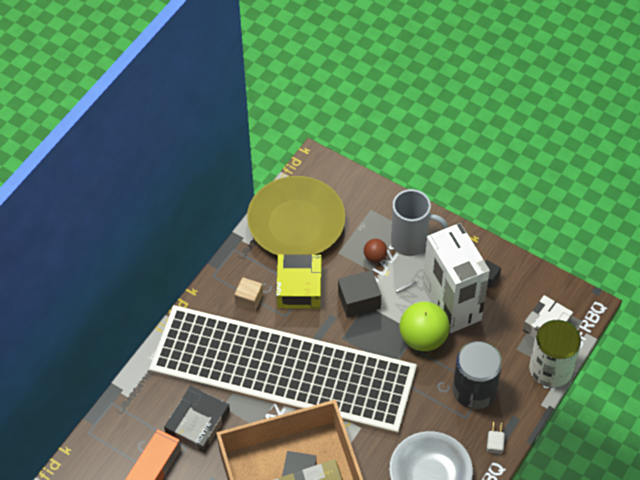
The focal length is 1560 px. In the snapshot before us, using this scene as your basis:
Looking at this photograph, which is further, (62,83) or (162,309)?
(62,83)

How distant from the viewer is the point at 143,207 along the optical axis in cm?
277.0

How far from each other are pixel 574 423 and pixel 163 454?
1192 mm

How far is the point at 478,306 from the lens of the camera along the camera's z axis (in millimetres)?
2639

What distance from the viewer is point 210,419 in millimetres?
2560

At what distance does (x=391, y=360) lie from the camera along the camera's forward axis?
8.635 ft

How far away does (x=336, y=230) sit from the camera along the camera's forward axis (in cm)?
276.7

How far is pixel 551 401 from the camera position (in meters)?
2.604

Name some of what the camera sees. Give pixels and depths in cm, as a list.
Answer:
- block (248, 294): 267.7 cm
- plate (296, 216): 280.3 cm

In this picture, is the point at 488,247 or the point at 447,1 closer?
the point at 488,247

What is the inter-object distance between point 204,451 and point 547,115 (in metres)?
1.630

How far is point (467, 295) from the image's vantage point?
2.587 metres

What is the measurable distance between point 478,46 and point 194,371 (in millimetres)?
1641

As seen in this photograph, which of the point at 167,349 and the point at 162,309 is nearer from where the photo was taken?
the point at 167,349

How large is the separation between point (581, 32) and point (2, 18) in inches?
58.79

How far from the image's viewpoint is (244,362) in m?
2.629

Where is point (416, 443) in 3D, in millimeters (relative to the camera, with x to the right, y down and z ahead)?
(158, 333, 2547)

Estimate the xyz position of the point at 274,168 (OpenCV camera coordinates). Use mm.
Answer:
(-110, -173, 3764)
